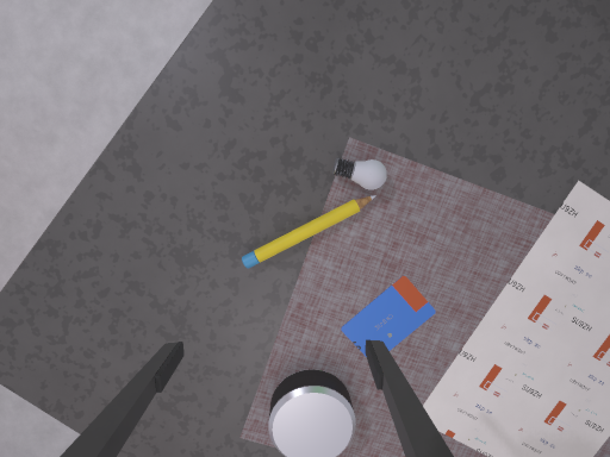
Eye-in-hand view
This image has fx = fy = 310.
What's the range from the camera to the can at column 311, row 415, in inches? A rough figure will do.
12 in or so.
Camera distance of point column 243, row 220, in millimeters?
304 mm from the camera.
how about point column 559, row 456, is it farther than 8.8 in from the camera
Yes.
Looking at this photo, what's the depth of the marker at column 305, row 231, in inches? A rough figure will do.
The camera is 12 in from the marker at column 305, row 231.
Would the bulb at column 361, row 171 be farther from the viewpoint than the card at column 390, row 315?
No.
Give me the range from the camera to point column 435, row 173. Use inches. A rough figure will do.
Around 12 in.
